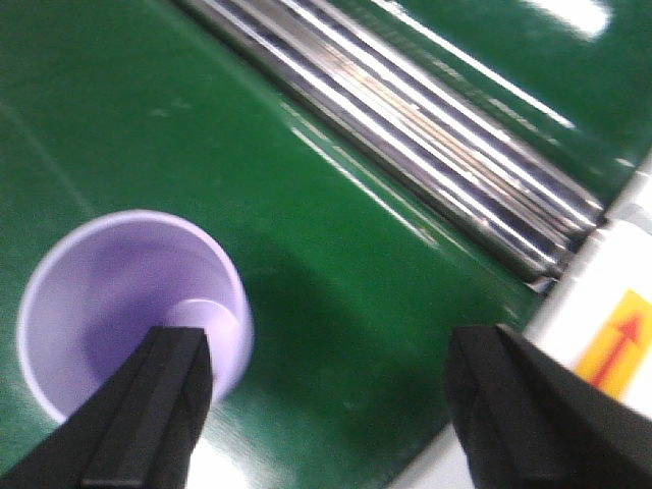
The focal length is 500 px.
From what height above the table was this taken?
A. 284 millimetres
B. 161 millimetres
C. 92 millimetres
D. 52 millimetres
A
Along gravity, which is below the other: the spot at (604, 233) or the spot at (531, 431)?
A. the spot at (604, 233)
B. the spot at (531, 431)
A
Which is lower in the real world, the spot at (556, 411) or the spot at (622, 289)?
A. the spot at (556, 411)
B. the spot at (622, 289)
B
